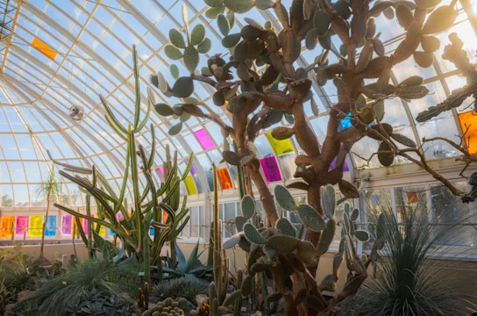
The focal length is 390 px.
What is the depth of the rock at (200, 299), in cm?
430.9
